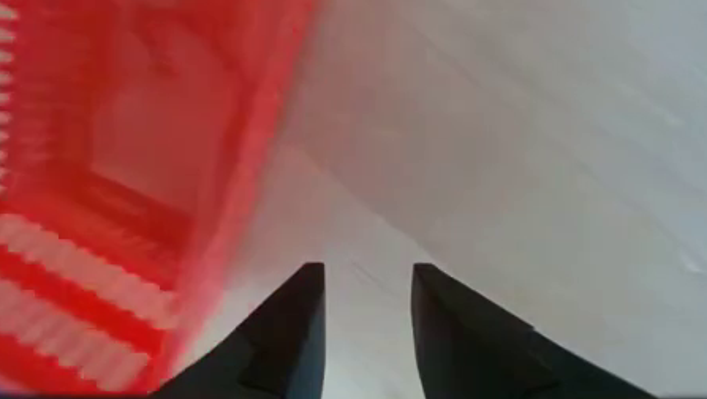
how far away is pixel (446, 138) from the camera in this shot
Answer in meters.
Maybe 0.136 meters.
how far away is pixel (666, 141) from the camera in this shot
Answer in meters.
Maybe 0.122 meters.
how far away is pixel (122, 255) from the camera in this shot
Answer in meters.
Maybe 0.168 meters.
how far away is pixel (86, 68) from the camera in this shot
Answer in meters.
Maybe 0.149 meters.
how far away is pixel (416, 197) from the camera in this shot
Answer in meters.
Maybe 0.144 meters.
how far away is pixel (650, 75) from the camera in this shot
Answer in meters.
Maybe 0.118 meters.
